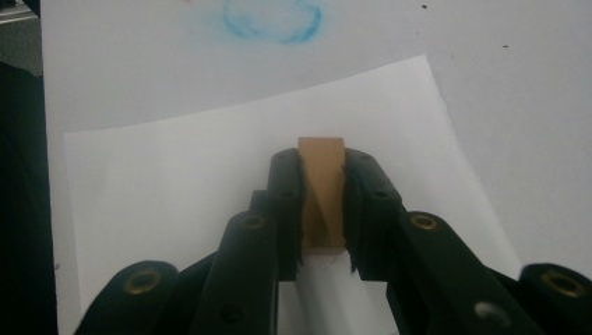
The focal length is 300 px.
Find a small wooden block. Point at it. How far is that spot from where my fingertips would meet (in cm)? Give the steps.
Where the fingertips would meet: at (319, 185), depth ≈ 11.2 cm
Small wooden block: at (321, 151), depth ≈ 9.6 cm
Ahead = object depth - fingertip depth = 9.6 - 11.2 = -1.6 cm
Right of the fingertips ≈ -0.1 cm
Down from the fingertips ≈ -1.2 cm
Total distance = √(ahead² + right² + down²) = √((-1.6)² + (-0.1)² + (-1.2)²) = 2.0 cm
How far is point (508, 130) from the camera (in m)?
0.133
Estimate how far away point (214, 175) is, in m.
0.116
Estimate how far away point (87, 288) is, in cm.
9.9
